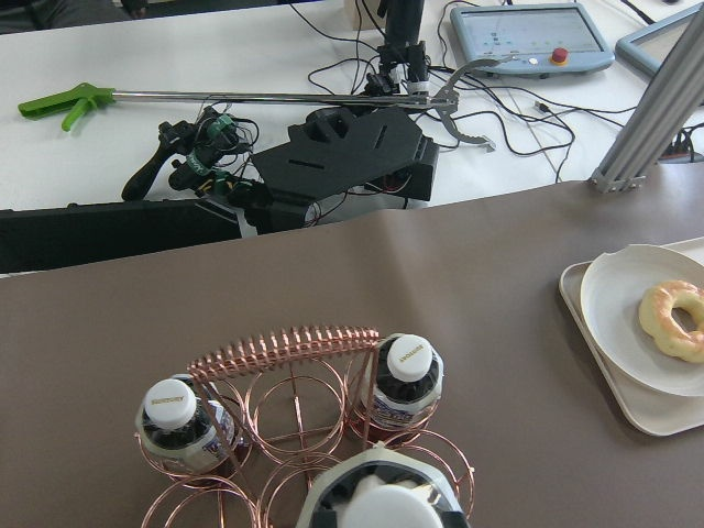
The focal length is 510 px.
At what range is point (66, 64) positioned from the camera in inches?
39.07

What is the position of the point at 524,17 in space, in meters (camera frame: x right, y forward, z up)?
(0.369, 1.093, 0.535)

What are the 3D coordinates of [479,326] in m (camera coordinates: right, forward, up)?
(0.152, 0.613, -0.072)

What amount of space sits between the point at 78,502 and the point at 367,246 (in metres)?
0.421

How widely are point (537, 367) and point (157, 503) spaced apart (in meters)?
0.428

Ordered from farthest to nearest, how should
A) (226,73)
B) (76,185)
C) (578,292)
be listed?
(226,73) → (76,185) → (578,292)

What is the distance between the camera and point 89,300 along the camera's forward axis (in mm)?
613

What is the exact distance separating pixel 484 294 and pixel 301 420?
270mm

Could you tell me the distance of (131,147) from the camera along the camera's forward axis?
88.4 centimetres

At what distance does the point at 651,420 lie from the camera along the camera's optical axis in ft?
1.825

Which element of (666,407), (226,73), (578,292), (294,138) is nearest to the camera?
(666,407)

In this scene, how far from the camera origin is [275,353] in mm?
303

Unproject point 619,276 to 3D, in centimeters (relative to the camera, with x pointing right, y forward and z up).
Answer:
(34.0, 64.8, -1.3)

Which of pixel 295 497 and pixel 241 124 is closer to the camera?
pixel 295 497

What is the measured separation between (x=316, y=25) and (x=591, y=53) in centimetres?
57.0

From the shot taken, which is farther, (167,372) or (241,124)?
(241,124)

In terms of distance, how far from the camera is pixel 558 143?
0.931 m

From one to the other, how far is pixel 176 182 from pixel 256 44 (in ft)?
1.380

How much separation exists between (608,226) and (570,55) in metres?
0.500

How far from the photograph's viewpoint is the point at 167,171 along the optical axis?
0.849 metres

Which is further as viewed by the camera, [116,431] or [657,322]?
[657,322]

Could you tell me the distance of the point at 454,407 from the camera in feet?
1.833

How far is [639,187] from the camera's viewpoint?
73.7 cm
